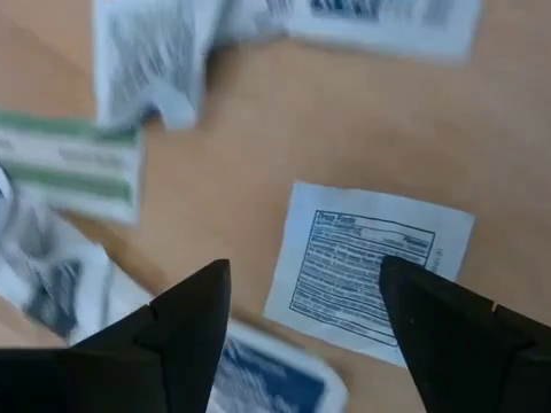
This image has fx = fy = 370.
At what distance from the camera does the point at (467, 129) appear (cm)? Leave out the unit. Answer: 9.6
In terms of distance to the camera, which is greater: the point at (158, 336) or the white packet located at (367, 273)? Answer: white packet located at (367, 273)
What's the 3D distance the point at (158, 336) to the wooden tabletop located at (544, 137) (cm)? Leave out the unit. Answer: 9.9
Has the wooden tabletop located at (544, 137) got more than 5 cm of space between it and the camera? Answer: Yes.
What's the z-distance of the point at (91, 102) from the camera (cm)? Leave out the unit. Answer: 12.9
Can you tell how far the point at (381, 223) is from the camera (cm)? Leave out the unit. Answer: 10.4
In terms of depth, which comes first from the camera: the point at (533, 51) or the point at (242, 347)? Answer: point at (533, 51)
